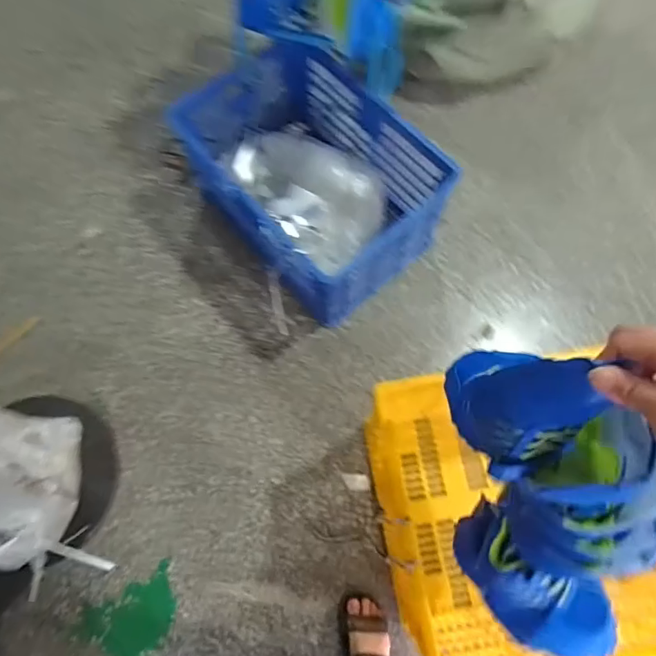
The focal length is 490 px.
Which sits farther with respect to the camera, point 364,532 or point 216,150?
point 216,150

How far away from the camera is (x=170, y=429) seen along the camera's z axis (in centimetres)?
122.6

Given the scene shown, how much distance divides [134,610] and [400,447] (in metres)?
0.71

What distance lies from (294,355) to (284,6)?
0.79m

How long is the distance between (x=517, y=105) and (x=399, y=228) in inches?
28.13

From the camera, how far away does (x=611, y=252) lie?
139.4cm

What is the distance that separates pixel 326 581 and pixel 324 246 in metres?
0.81

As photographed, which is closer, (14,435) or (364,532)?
(14,435)

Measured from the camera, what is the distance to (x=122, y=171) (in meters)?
1.56

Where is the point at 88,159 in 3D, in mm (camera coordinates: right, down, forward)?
(-781, -551, 1611)

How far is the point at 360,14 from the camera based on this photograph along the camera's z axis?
106.2cm

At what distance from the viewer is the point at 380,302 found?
1327mm

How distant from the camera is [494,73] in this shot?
1500 mm

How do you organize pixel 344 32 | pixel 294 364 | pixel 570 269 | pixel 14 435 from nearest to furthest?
pixel 14 435
pixel 344 32
pixel 294 364
pixel 570 269

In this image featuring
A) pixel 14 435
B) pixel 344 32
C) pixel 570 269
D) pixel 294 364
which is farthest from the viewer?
pixel 570 269

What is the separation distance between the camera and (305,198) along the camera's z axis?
1.36 meters

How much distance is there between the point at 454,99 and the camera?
1.58 meters

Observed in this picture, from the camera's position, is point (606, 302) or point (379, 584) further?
point (606, 302)

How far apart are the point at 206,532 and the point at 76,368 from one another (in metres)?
0.52

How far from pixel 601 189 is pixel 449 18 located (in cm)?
64.9

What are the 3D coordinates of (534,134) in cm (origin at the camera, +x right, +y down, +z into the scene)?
(61.7, -57.8, 147.3)

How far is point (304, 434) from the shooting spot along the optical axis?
1.22m

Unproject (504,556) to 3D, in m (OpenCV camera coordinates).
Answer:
(0.201, 0.260, 0.561)
